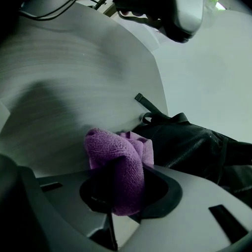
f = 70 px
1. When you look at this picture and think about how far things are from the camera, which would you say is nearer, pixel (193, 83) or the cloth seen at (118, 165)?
the cloth seen at (118, 165)
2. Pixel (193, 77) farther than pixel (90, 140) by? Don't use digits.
twenty-eight centimetres
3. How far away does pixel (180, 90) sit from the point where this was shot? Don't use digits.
forty-four centimetres
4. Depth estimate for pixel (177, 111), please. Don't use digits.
fifty centimetres
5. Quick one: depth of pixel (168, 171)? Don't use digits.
seven centimetres
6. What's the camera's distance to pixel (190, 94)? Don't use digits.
forty-one centimetres
